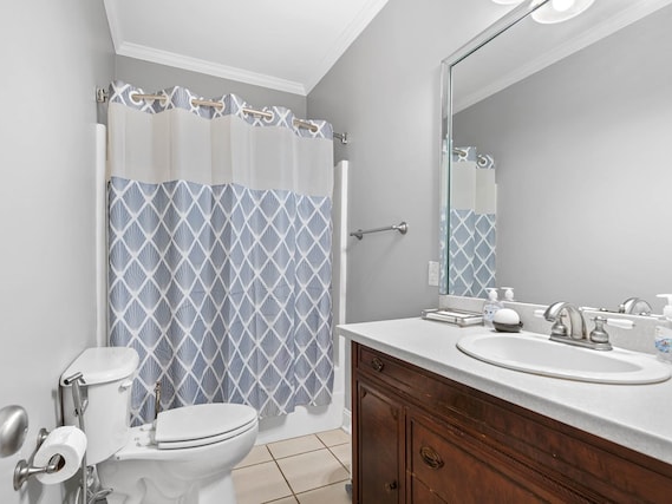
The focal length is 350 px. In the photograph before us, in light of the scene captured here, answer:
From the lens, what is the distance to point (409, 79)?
178cm

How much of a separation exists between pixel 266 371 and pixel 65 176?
4.75 ft

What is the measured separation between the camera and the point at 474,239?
145 cm

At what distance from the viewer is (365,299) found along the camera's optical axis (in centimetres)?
214

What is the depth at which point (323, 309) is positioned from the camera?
7.52 ft

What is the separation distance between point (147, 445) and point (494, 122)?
1.85 metres

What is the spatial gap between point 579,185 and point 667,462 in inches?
32.8

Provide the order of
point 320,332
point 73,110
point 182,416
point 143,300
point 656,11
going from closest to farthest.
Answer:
1. point 656,11
2. point 73,110
3. point 182,416
4. point 143,300
5. point 320,332

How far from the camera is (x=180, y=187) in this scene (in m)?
1.87

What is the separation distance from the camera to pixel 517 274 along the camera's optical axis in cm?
128

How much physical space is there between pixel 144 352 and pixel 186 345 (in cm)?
21

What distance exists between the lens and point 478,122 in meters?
1.43

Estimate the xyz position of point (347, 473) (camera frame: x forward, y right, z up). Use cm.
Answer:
(184, 6, -117)

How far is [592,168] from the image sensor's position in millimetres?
1075

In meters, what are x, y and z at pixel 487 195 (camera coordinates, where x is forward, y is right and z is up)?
(1.40, 0.60, 0.23)

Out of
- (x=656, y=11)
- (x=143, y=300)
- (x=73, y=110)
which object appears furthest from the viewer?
(x=143, y=300)

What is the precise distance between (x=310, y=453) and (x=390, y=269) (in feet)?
3.85

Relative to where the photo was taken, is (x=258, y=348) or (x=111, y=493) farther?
(x=258, y=348)

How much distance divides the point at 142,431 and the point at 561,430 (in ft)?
4.95

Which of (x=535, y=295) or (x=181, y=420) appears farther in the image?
(x=181, y=420)

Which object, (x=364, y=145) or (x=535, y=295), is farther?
(x=364, y=145)

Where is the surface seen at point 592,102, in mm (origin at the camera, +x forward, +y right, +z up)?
(1079, 774, 455)

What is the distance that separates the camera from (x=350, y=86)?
90.0 inches
